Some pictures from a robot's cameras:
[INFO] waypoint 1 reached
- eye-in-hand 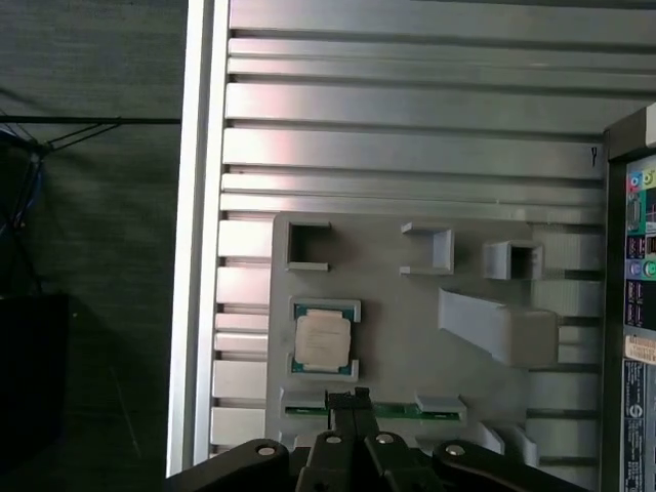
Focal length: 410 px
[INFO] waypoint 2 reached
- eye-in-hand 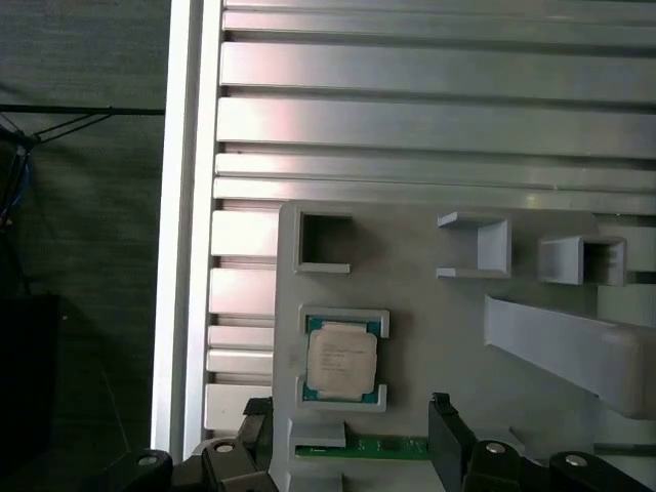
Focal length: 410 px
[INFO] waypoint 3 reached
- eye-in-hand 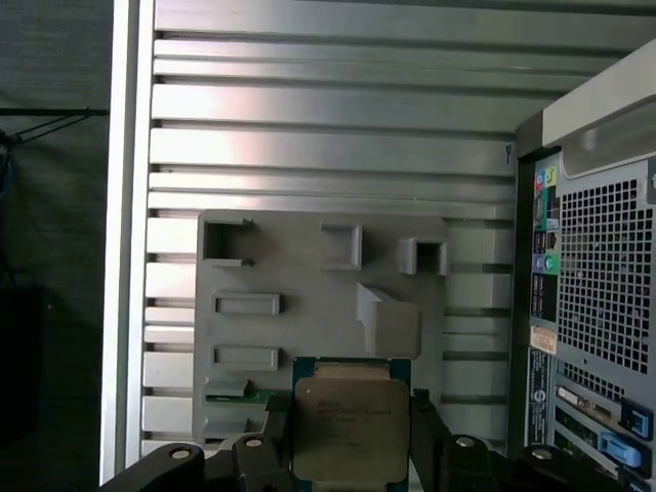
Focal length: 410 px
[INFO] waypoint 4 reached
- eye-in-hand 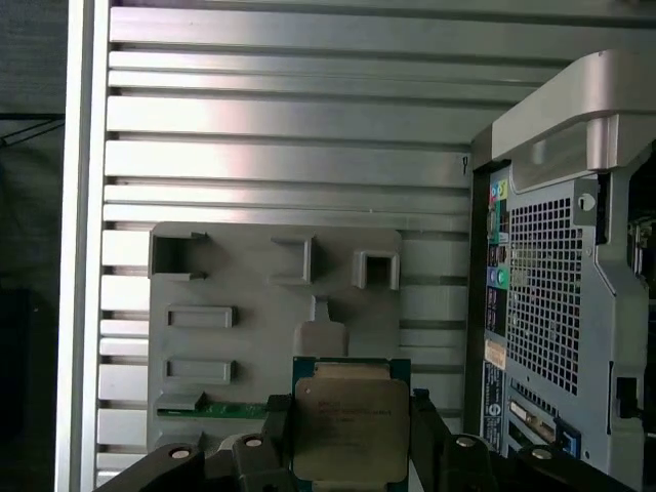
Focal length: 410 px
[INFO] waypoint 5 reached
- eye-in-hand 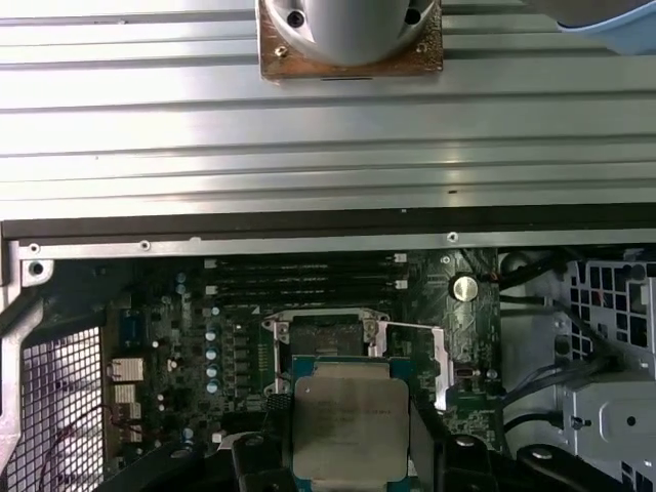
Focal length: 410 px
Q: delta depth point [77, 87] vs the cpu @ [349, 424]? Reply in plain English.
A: Point [77, 87] is more remote from the camera than the cpu @ [349, 424] by 20.4 cm.
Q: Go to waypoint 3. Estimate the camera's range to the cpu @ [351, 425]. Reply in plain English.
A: Relative to the camera, the cpu @ [351, 425] sits at a depth of 14.9 cm.
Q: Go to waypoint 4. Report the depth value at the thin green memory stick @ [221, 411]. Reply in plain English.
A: The picture puts the thin green memory stick @ [221, 411] at a depth of 33.7 cm.
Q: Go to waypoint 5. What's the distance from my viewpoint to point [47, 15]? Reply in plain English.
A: The camera sees point [47, 15] at a depth of 35.6 cm.
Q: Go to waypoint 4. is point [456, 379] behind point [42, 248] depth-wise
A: No
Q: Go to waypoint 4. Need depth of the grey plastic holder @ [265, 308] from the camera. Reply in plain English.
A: From where the picture was taken, the grey plastic holder @ [265, 308] is about 35.5 cm away.
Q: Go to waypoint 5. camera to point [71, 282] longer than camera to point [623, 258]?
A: No
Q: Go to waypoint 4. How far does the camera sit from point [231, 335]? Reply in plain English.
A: The picture puts point [231, 335] at a depth of 35.4 cm.
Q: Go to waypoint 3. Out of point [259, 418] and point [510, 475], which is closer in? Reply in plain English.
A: Of point [510, 475] and point [259, 418], the one nearer the lens is point [510, 475].
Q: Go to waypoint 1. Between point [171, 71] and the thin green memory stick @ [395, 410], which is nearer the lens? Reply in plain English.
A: Of the thin green memory stick @ [395, 410] and point [171, 71], the lower depth value goes to the thin green memory stick @ [395, 410].
